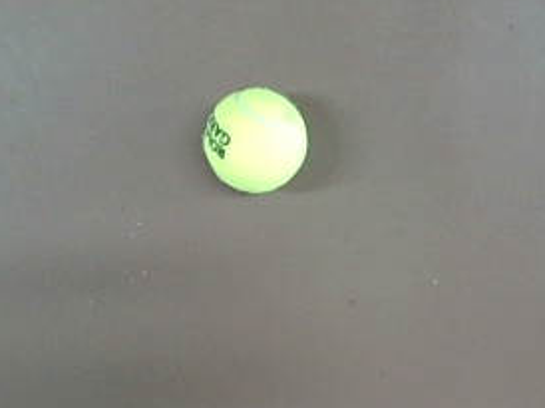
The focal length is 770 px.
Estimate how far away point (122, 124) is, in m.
0.55
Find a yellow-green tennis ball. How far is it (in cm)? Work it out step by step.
Location: (255, 130)
Edge pixels: (254, 88), (254, 192)
Size in pixels = 192 - 88 = 104 px
True size ≈ 6.6 cm
Depth = focal length × true size / size in pixels = 770 × 6.6 / 104 = 48.9 cm
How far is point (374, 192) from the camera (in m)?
0.55
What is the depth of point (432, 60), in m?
0.53
